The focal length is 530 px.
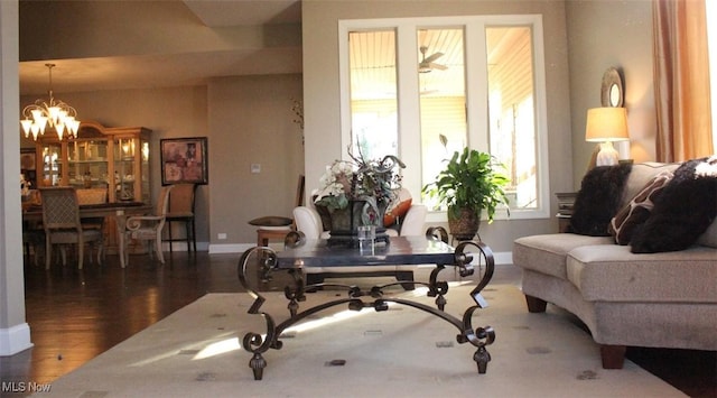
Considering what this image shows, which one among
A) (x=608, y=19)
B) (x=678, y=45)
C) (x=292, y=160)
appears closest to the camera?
(x=678, y=45)

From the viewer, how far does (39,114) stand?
695 centimetres

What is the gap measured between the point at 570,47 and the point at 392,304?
3.65 metres

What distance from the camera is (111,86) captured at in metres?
8.79

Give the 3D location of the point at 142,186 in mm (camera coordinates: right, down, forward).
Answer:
(-3558, -203, 8742)

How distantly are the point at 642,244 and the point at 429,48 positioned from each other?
13.5ft

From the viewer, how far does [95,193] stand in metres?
8.54

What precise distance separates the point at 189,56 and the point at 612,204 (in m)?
5.63

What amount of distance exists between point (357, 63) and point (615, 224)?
12.2ft

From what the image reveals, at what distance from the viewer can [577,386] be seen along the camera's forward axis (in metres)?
1.97

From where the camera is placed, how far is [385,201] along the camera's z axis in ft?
9.44

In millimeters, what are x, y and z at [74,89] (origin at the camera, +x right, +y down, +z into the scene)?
(-4752, -1837, 8867)

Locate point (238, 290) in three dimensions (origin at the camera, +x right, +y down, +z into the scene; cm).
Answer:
(-101, 77, 446)

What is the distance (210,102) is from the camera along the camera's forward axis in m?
8.33

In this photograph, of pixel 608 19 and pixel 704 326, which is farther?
pixel 608 19

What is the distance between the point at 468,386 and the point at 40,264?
23.3ft

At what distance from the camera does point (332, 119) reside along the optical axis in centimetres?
564

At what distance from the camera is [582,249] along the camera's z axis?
2.46 metres

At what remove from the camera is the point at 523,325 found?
2.95 m

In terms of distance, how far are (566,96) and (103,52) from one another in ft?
18.7

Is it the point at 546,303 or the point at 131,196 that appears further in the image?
the point at 131,196

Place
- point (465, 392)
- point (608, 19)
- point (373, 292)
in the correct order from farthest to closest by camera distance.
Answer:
point (608, 19) → point (373, 292) → point (465, 392)

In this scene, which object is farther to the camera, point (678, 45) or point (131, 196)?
point (131, 196)
